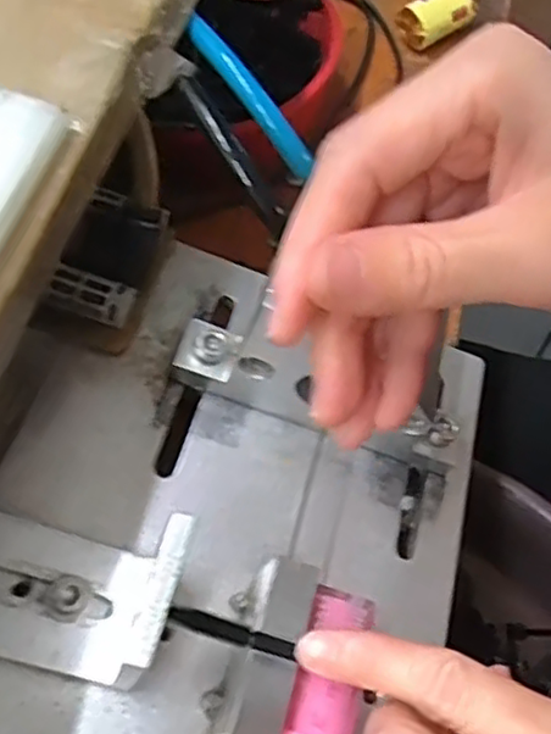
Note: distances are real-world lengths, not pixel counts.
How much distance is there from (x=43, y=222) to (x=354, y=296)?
0.088 meters

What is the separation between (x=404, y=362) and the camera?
19.1 centimetres

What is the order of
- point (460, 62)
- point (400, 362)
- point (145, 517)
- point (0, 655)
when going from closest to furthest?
point (460, 62) → point (400, 362) → point (0, 655) → point (145, 517)

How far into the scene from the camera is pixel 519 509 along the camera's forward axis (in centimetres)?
48.4

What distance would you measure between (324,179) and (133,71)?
0.098 meters

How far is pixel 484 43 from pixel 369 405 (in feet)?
0.284

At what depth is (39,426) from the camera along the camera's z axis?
0.261 m

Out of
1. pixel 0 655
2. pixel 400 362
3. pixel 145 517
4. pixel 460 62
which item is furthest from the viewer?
pixel 145 517

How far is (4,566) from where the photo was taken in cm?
23.3

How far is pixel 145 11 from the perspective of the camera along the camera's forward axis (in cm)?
23.1

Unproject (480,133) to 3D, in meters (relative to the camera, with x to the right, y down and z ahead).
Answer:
(0.044, -0.050, 0.159)

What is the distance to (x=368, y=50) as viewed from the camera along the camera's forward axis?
433 mm

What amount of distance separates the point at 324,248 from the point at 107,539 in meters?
0.139

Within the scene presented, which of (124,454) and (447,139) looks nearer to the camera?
(447,139)

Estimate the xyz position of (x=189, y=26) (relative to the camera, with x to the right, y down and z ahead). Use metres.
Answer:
(-0.028, -0.111, 0.247)

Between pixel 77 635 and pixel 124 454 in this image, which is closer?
pixel 77 635

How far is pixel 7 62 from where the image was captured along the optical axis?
0.219 meters

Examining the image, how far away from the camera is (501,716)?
0.616ft

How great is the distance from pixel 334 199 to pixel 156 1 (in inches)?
4.79

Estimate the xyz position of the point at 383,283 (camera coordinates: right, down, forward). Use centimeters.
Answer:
(2.2, -1.7, 15.5)

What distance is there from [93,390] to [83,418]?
0.011m

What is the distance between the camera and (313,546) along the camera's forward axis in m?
0.266

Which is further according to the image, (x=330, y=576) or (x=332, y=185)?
(x=330, y=576)
